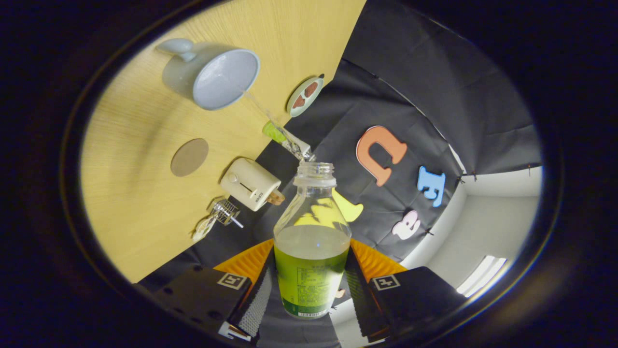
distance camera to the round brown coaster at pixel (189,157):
269 mm.
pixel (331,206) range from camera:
116 mm.
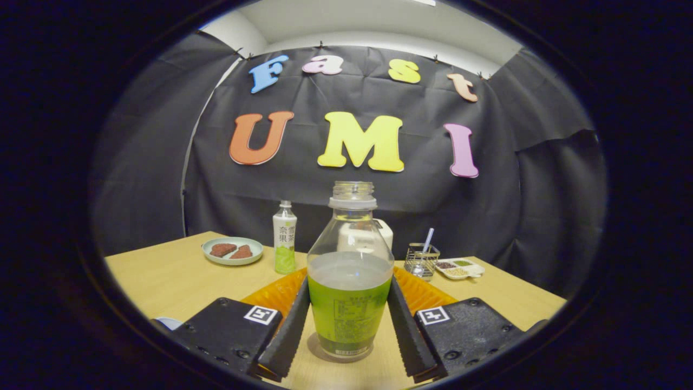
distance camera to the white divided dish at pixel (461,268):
434 mm.
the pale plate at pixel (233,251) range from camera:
445 mm.
